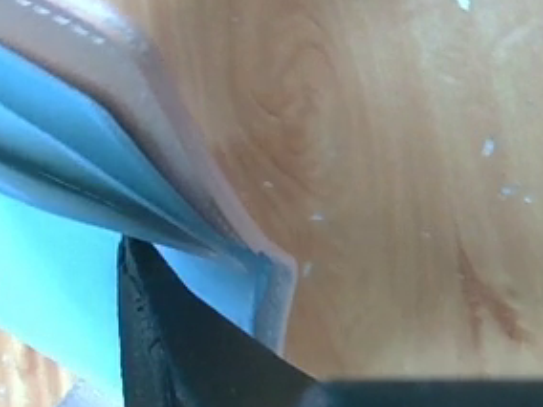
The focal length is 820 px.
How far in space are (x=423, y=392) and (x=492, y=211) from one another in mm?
177

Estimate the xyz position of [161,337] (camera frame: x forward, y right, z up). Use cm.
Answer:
(9.1, -1.2, -1.5)

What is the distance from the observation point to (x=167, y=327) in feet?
0.309

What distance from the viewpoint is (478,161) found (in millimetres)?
209

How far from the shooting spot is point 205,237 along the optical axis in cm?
12.8

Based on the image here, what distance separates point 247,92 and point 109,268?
8.9 cm

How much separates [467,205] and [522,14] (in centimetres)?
4.6

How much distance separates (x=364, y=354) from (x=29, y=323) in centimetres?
8.8

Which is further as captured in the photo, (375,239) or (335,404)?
(375,239)

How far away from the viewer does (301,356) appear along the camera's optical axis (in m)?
0.229

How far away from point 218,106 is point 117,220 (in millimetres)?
119

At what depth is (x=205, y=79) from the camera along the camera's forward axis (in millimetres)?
239

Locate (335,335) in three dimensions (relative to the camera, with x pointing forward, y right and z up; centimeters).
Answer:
(22.5, 1.5, -3.4)

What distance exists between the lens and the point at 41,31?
0.096 meters

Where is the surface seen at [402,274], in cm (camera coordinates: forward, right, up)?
(21.7, 3.1, -1.7)

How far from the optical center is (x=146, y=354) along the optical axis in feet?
0.299

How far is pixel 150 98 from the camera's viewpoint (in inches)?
3.90

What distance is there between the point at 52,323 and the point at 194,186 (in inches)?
2.96

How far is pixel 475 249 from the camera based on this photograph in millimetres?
210
